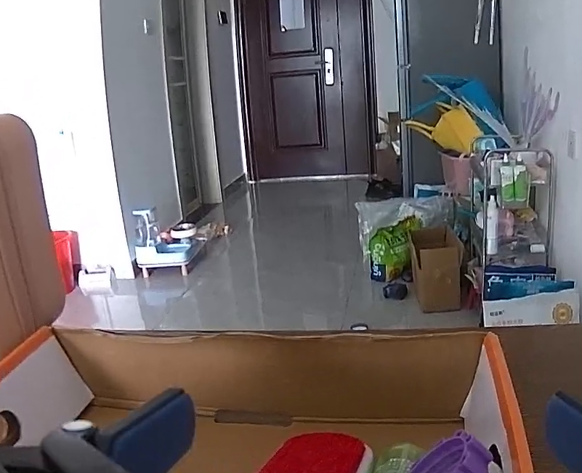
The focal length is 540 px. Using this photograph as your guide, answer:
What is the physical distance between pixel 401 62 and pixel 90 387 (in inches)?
105.18

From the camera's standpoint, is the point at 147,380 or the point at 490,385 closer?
the point at 490,385

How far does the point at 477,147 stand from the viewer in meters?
2.085

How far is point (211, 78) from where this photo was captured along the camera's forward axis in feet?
12.958

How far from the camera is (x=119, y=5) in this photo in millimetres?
2654

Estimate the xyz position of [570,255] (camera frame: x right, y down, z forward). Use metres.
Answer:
(0.897, 0.054, 1.583)

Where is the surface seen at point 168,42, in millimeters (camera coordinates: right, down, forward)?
(-855, -1300, 3433)

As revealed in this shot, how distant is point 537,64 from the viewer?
192.0 centimetres

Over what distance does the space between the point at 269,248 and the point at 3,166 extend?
9.029ft

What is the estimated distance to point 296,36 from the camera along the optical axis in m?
4.434

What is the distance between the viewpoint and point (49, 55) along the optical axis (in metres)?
2.538

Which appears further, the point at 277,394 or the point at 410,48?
the point at 410,48

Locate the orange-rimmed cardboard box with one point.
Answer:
(506, 418)

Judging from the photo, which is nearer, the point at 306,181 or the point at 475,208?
the point at 475,208

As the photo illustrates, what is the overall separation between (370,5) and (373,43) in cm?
33.8

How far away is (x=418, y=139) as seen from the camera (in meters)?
2.813

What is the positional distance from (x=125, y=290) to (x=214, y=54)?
83.84 inches

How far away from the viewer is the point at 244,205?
162.79 inches
